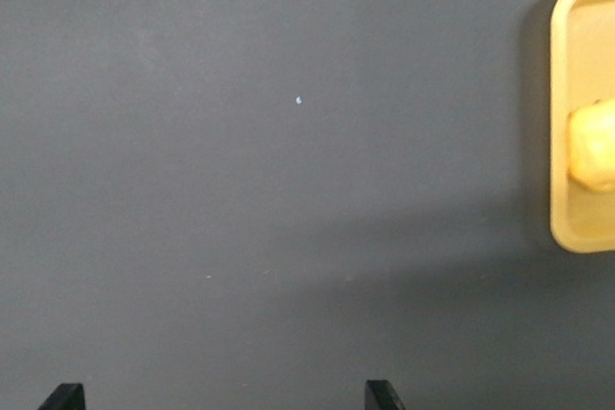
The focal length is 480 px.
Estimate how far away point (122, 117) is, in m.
0.520
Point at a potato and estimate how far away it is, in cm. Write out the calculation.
Location: (608, 145)
Edge pixels: (606, 101), (606, 190)
Span in the image = 190 - 101 = 89 px
Actual span: about 8.4 cm
Depth = focal length * actual span / span in the image = 480 * 8.4 / 89 = 45.3 cm
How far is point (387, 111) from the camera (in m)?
0.498
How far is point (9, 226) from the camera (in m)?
0.562
